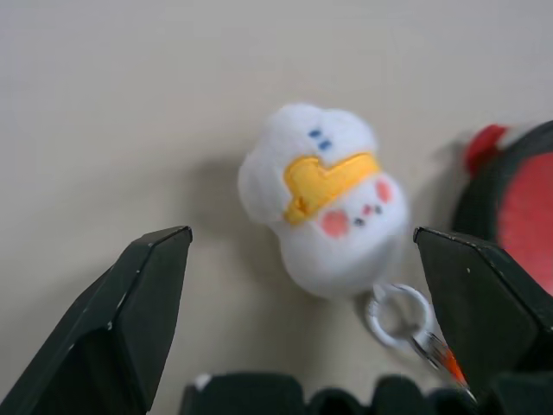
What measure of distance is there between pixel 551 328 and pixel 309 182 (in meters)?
0.073

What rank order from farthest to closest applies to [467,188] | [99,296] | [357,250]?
1. [467,188]
2. [357,250]
3. [99,296]

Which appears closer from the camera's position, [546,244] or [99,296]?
[99,296]

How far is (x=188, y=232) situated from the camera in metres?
0.104

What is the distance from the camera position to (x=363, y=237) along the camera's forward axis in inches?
4.41

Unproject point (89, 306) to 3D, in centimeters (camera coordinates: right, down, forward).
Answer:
(-3.4, 1.8, 6.2)

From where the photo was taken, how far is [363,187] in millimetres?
115

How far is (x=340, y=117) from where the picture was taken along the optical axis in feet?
0.409

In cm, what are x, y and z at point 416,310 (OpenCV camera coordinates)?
(5.4, 3.8, 12.9)

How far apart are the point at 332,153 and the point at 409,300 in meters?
0.065

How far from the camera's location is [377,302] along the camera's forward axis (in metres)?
0.130

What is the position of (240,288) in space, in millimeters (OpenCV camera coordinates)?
(-13, 29, 127)

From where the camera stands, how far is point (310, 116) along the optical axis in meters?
0.122

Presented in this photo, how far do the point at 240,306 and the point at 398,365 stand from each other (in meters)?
0.060

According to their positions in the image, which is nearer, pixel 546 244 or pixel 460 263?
pixel 460 263

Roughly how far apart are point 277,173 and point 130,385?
0.075 m

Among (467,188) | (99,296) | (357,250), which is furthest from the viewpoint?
(467,188)

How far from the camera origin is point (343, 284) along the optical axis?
4.52 inches

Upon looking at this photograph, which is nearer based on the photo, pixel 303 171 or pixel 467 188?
pixel 303 171

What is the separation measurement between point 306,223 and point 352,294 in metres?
0.030

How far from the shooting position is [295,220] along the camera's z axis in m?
0.117

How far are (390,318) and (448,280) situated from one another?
0.156ft

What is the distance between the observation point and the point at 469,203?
14.2cm
